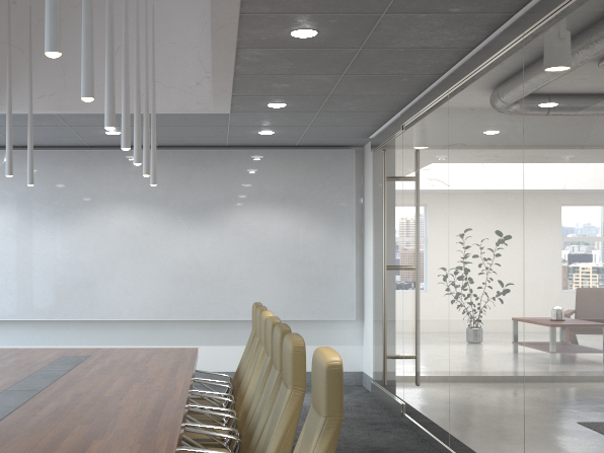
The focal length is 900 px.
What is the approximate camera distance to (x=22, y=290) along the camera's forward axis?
498 inches

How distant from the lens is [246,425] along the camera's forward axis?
5.90m

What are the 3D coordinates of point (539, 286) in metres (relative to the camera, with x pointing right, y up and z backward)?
(1.56, -0.40, -6.08)

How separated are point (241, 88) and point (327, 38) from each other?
206 centimetres

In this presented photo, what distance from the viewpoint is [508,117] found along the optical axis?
22.2 ft

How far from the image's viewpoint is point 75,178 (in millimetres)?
12804

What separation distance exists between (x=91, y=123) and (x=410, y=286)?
430 cm

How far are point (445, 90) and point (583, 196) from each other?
324 centimetres

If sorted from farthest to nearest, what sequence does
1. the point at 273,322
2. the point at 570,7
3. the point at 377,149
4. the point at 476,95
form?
the point at 377,149 > the point at 476,95 > the point at 273,322 > the point at 570,7

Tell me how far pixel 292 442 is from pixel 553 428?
219cm

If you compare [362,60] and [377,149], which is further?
[377,149]

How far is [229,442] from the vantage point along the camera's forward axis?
251 inches

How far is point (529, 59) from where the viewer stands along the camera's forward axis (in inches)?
249

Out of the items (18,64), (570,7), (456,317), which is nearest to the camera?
(570,7)

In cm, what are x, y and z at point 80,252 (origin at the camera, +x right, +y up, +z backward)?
(-320, -38, -1276)

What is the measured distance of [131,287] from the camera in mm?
12814

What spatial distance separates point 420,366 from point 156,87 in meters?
4.17

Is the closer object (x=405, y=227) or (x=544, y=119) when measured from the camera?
(x=544, y=119)

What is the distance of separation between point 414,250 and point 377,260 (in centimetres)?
223

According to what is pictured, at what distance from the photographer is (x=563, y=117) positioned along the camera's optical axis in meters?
5.71

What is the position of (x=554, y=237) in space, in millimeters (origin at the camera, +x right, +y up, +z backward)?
(1580, -74, -5828)

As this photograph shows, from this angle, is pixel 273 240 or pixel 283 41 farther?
pixel 273 240

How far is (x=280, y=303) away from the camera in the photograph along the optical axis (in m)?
13.0
